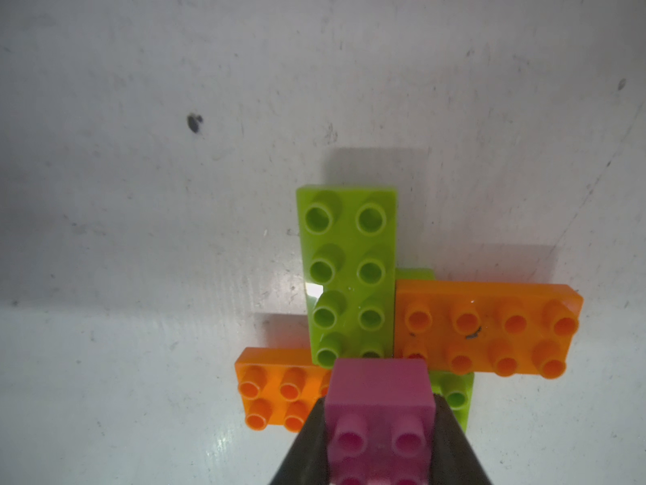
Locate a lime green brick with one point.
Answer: (x=349, y=273)
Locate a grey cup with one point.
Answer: can't see any grey cup
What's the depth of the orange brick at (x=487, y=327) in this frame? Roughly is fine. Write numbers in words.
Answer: ninety-three millimetres
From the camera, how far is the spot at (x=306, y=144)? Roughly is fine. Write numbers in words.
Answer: one hundred millimetres
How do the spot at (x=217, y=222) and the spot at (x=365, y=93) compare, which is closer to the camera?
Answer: the spot at (x=365, y=93)
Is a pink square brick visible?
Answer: yes
